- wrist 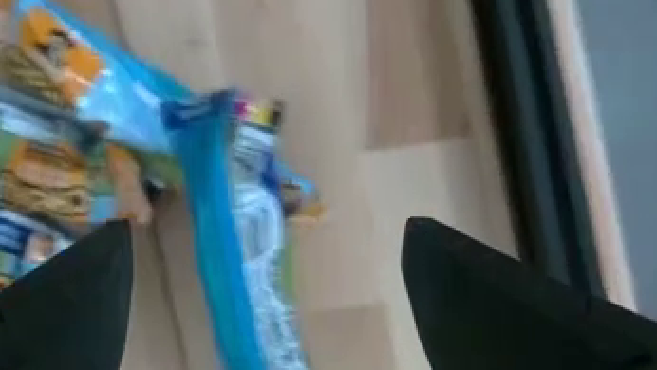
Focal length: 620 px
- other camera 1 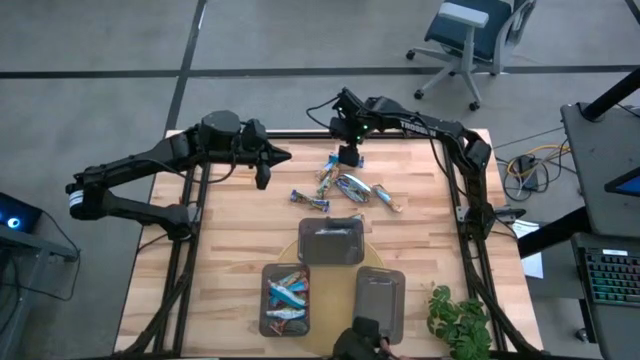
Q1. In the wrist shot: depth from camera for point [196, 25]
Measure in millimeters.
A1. 218

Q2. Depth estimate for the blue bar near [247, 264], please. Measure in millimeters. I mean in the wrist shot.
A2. 177

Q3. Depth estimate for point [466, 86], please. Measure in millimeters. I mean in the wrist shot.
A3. 241

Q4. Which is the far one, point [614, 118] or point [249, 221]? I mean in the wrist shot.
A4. point [614, 118]

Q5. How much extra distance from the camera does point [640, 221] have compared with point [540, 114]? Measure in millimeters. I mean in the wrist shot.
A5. 997

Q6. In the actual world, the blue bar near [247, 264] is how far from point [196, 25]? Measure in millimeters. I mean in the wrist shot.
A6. 94

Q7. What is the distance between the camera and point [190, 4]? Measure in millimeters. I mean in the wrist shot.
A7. 217

